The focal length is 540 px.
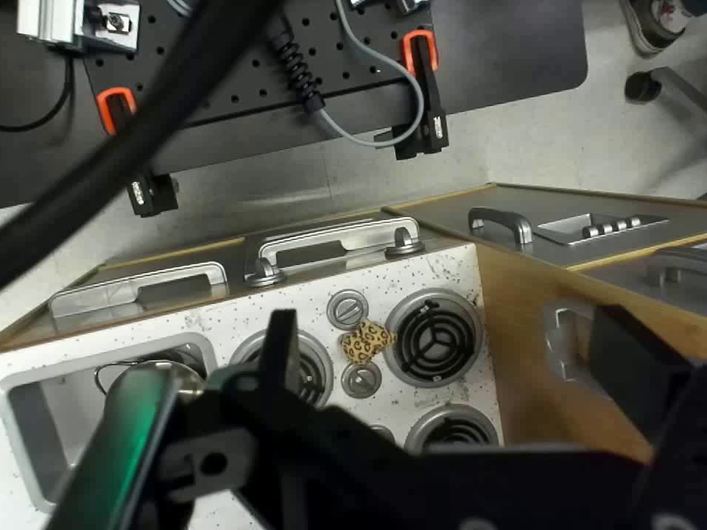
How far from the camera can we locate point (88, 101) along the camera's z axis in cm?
55.6

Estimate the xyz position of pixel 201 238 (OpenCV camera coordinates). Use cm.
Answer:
(-33.7, -6.0, 120.0)

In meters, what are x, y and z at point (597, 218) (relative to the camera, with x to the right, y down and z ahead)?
(0.301, -0.057, 0.666)

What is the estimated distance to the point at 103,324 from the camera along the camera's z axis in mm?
676

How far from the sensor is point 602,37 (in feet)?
4.144

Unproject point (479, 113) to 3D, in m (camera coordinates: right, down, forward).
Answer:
(0.289, -0.348, 1.244)

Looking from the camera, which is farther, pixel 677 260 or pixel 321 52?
pixel 321 52

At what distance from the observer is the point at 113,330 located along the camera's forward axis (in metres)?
0.644

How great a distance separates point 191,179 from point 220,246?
0.221m

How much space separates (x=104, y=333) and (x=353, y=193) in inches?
27.66

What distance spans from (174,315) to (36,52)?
30.9cm

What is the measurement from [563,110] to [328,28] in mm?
889

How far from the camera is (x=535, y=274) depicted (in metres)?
0.546

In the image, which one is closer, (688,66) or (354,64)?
(354,64)

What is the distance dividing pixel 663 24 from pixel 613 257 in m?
0.972

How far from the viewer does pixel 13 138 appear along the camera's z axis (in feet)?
1.824

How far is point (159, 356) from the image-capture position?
0.663m

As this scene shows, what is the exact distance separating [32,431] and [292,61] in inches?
21.60

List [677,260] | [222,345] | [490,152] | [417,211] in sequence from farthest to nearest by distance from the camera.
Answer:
[490,152] > [417,211] > [222,345] > [677,260]

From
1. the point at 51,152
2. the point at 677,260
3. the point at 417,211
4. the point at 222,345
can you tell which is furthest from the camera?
the point at 417,211

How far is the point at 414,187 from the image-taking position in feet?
4.104

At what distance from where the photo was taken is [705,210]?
0.598 meters

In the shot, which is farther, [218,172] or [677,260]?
[218,172]
